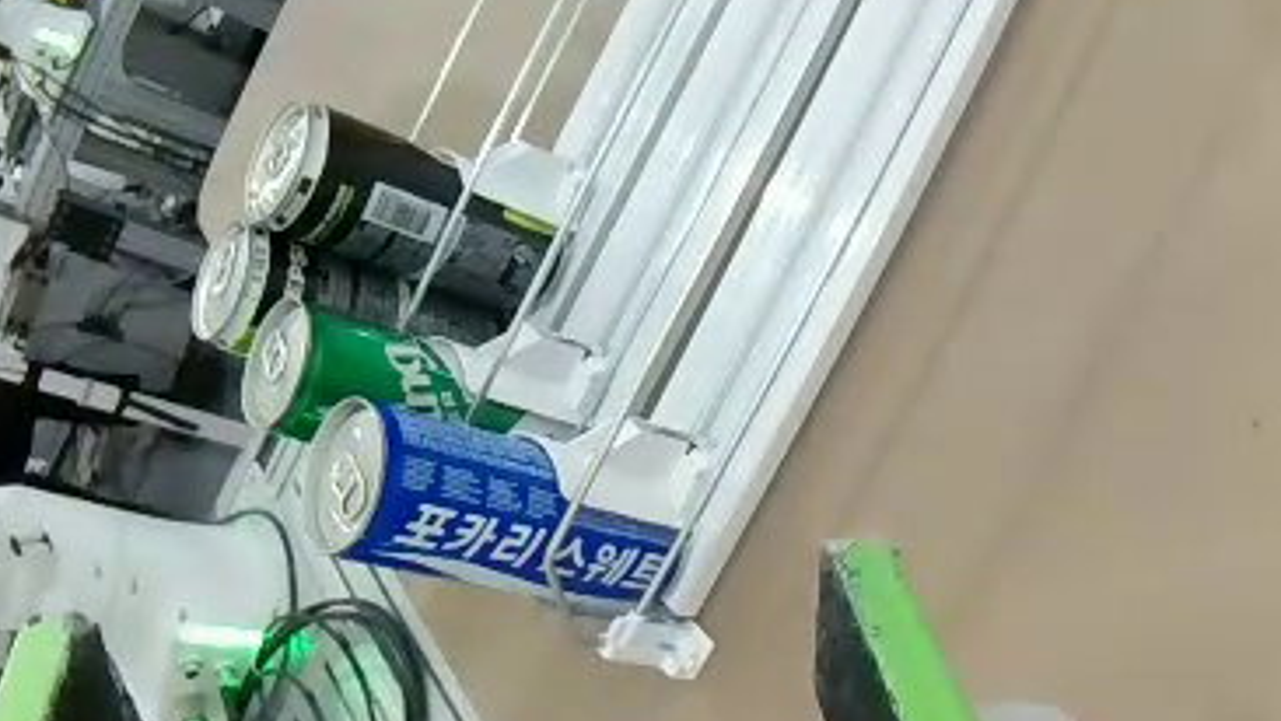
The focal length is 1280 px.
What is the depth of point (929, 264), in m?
0.42
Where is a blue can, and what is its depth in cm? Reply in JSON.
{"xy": [432, 495], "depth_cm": 38.9}
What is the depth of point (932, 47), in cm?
43.5
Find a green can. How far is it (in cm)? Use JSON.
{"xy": [316, 362], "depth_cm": 45.2}
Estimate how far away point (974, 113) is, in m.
0.42
